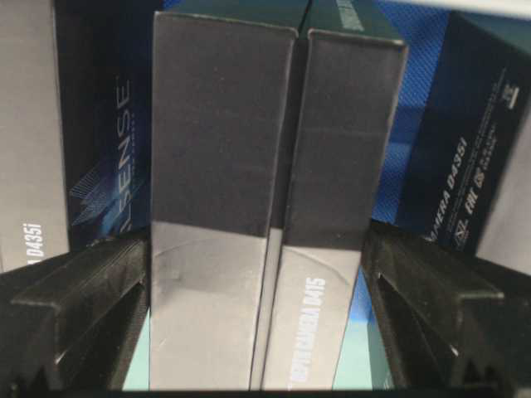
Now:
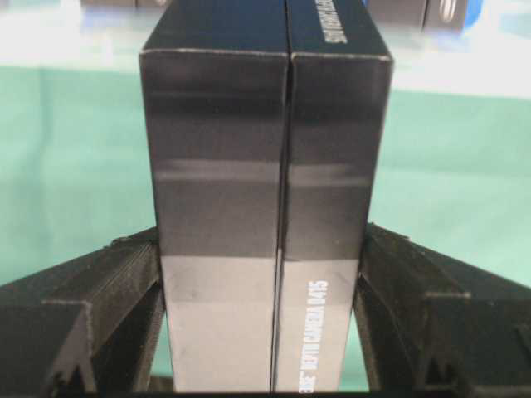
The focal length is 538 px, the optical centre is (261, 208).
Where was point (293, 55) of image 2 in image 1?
moved
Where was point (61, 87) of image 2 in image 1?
out of view
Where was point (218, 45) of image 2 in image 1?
moved
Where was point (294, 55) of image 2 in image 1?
moved
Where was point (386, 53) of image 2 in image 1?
moved
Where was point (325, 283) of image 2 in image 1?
moved
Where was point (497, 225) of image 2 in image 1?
out of view
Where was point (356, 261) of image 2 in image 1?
moved
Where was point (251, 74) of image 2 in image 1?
moved
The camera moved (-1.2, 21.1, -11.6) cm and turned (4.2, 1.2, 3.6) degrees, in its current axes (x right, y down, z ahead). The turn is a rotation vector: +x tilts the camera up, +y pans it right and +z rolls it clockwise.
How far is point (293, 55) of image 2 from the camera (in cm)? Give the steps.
Match in image 1: it moved, so can't triangulate
Depth ~ 10.5 cm
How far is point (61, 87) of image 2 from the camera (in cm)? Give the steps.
Match in image 1: out of view, so can't triangulate
Depth ~ 38.6 cm
